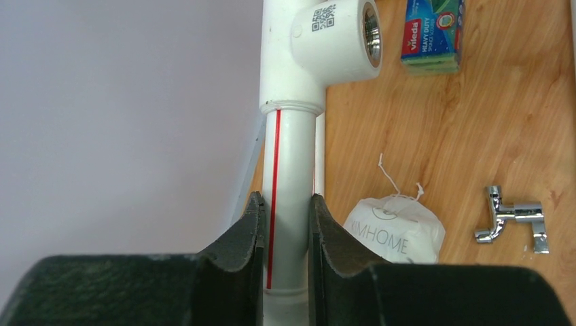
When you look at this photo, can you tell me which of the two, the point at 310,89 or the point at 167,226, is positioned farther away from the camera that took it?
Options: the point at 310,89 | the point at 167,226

the point at 167,226

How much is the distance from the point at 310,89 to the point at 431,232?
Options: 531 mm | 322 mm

322 mm

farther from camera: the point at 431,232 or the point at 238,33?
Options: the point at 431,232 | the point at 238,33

the point at 238,33

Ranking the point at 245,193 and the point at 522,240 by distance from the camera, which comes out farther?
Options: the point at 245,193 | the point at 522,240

the point at 245,193

